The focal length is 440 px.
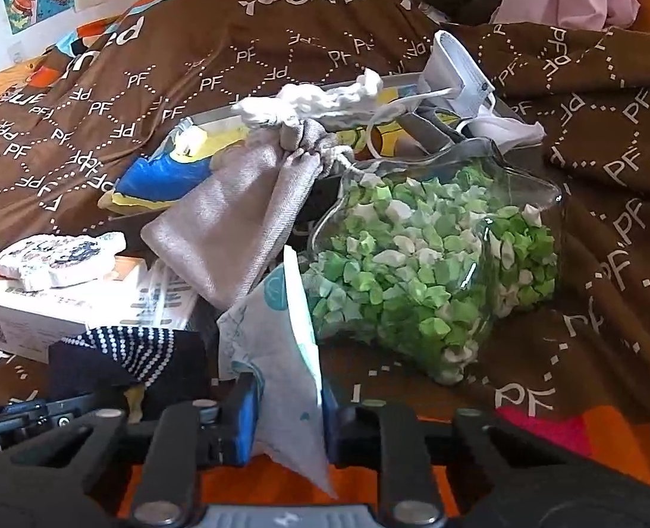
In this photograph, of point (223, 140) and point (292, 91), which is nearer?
point (292, 91)

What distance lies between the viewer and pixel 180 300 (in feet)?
0.826

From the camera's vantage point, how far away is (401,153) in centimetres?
30.2

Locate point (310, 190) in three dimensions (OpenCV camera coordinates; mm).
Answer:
(-9, -45, 268)

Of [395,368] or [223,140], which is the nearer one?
[395,368]

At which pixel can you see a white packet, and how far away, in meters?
[282, 341], 0.128 meters

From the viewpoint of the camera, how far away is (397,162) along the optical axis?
0.910 feet

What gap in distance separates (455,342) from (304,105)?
18.9cm

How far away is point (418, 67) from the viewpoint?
1.772ft

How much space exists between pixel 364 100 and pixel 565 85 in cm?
20.2

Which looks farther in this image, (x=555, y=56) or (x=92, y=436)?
(x=555, y=56)

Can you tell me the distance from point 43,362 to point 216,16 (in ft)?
2.101

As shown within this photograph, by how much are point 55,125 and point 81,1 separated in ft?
2.533

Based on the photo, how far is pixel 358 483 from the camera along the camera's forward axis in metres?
0.152

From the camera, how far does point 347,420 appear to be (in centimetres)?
9.6

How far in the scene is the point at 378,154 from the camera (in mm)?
308

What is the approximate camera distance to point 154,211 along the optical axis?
0.328 m

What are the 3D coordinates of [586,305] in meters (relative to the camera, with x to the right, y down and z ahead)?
(0.139, 0.021, 0.204)
